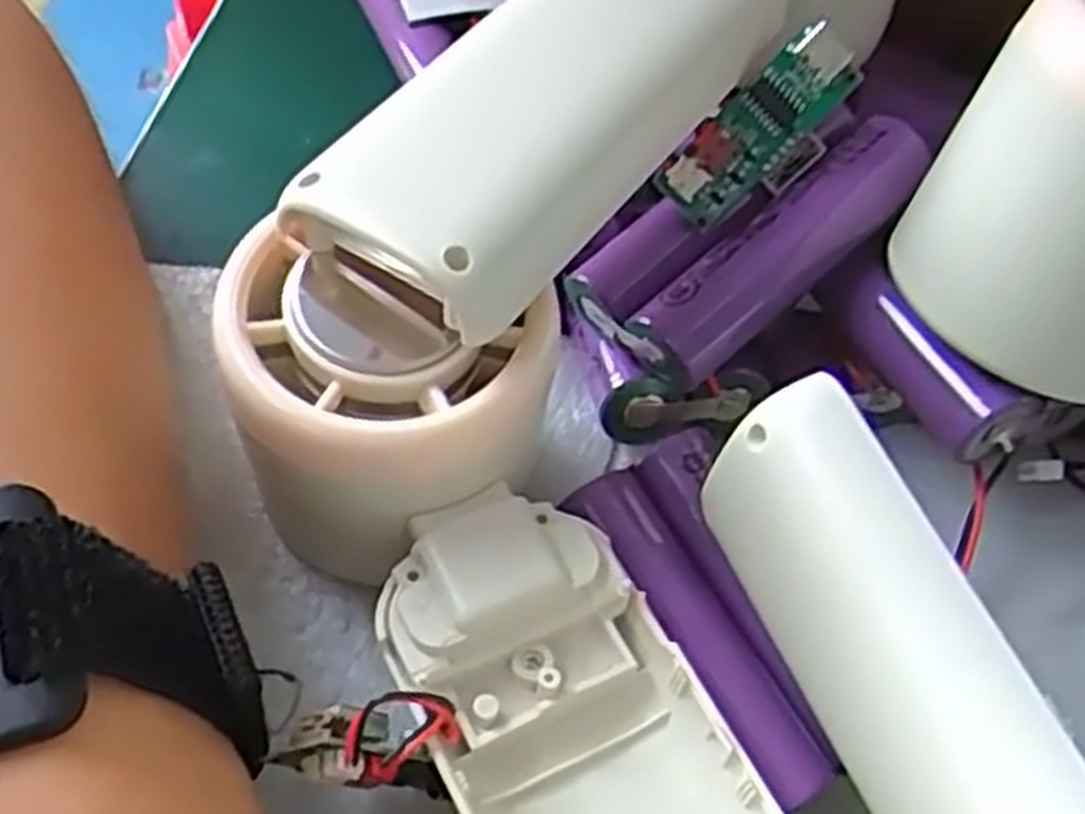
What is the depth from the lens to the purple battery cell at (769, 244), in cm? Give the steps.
Edge pixels: (661, 367), (924, 142)
Real span parallel to the image plane ≈ 6.7 cm
Span in pixels = √((924 - 661)² + (367 - 142)²) = 346 px
Focal length ≈ 1100 px
Distance from the camera = focal length · real span / span in pixels = 1100 · 6.7 / 346 = 21.3 cm
